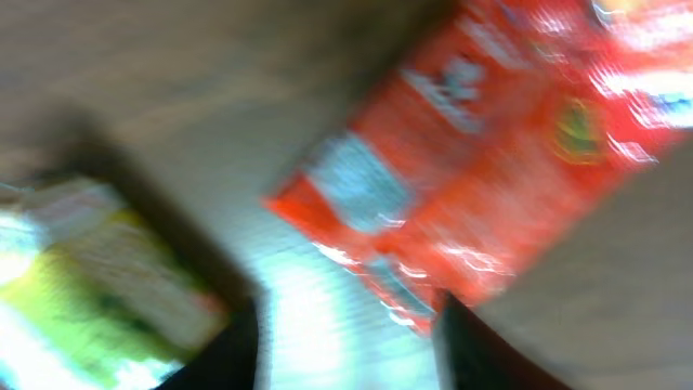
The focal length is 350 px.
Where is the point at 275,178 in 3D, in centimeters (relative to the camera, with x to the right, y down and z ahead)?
(-3.6, -0.8, 18.5)

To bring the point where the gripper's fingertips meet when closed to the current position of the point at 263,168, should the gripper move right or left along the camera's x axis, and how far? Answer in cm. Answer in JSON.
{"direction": "left", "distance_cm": 4.1}

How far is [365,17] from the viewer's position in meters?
0.167

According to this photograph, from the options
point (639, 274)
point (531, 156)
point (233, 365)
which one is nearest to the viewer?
point (233, 365)

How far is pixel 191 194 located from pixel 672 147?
0.259 metres

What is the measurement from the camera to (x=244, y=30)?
16.7 centimetres

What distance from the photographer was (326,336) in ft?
0.686

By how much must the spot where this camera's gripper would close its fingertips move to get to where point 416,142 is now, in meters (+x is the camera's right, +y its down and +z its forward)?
(0.033, -0.058, 0.065)

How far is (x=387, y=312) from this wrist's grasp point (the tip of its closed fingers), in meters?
0.120

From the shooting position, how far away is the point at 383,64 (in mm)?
173

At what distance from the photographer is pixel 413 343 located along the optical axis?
0.212m

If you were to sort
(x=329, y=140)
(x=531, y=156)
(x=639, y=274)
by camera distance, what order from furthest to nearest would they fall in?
(x=639, y=274), (x=329, y=140), (x=531, y=156)

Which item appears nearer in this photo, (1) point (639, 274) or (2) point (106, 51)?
(2) point (106, 51)

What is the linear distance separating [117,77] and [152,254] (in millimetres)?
90

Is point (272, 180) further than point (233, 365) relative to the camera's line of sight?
Yes

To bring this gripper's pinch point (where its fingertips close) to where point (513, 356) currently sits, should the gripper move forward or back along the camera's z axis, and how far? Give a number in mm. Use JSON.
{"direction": "back", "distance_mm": 34}

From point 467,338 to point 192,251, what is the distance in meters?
0.165

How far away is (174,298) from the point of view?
0.179 meters

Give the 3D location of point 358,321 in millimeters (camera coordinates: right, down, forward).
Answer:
(9, 76, 207)

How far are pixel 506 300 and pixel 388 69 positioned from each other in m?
0.149

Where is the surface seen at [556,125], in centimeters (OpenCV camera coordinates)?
(9.4, -3.0, 15.5)

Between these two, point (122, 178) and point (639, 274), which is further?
point (639, 274)

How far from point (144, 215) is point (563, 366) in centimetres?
26.7

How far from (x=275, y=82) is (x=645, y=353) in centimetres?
27.6

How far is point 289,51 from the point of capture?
170mm

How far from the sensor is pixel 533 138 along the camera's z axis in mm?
156

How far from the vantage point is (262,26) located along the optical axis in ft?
0.547
